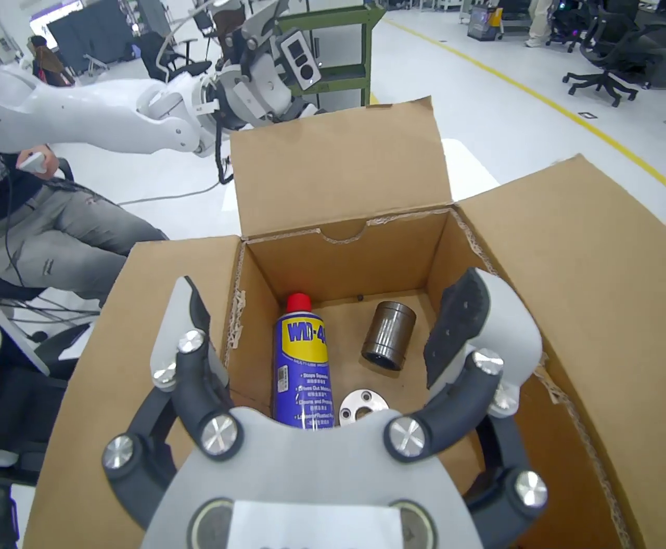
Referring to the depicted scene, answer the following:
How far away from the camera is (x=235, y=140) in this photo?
304mm

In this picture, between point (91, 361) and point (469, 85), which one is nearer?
point (91, 361)

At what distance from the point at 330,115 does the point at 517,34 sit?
16.533 feet

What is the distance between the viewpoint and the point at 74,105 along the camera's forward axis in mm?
313

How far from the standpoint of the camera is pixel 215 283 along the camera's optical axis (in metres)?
0.231

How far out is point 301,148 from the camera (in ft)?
0.947

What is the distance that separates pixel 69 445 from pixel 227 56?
1.152 ft

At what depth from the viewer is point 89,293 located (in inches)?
28.62

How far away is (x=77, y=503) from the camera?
0.134 metres

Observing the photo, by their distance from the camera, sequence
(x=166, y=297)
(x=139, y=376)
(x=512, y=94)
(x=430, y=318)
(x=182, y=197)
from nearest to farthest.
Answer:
(x=139, y=376) → (x=166, y=297) → (x=430, y=318) → (x=182, y=197) → (x=512, y=94)

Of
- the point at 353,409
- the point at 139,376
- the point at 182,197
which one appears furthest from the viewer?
the point at 182,197

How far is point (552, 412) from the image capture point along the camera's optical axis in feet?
0.492

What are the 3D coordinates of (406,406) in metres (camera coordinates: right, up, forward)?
(0.095, -0.165, 0.279)

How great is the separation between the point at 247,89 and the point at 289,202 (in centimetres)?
12.5

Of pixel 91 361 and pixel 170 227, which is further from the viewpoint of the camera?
pixel 170 227

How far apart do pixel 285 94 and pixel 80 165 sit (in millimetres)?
3017

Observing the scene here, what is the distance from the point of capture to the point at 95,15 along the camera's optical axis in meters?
3.302

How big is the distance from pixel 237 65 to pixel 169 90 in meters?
0.145

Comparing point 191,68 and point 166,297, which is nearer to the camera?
point 166,297

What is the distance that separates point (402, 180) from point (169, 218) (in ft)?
5.515

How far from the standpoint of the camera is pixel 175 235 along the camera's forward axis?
144.0cm

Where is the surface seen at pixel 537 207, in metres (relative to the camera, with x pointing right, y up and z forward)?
(0.187, 0.050, 0.206)

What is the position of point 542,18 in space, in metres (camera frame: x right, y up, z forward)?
(2.787, 3.118, 2.672)
